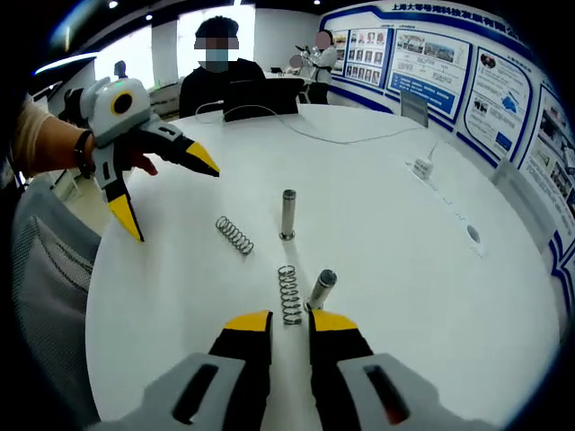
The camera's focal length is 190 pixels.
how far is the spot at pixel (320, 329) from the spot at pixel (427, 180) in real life 386 millimetres.
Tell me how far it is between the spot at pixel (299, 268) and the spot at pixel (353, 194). 142 millimetres.
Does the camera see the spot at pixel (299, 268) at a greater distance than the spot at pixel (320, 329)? Yes.
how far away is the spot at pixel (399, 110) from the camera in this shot 1904 millimetres.
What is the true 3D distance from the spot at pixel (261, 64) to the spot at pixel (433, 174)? 4380 millimetres.
